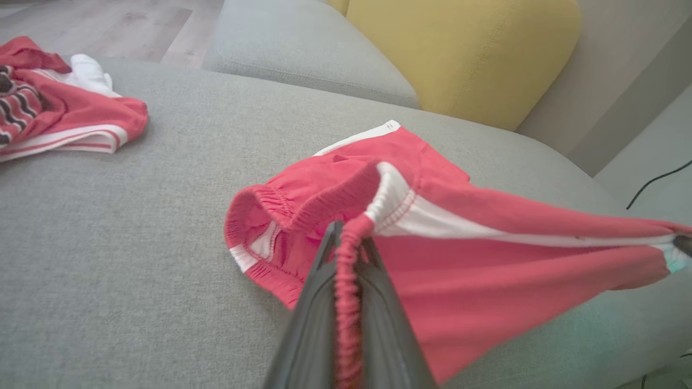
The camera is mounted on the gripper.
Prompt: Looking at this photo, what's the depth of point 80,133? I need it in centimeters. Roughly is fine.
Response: Point 80,133 has a depth from the camera of 22 cm.

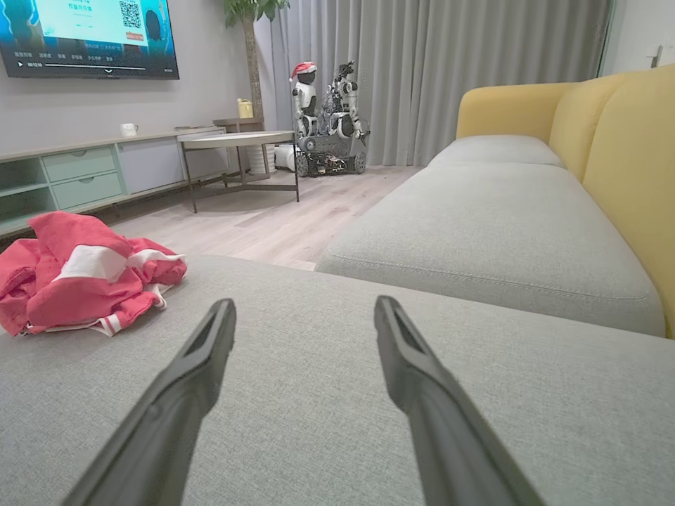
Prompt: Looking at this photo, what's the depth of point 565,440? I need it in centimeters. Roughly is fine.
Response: Point 565,440 has a depth from the camera of 23 cm.

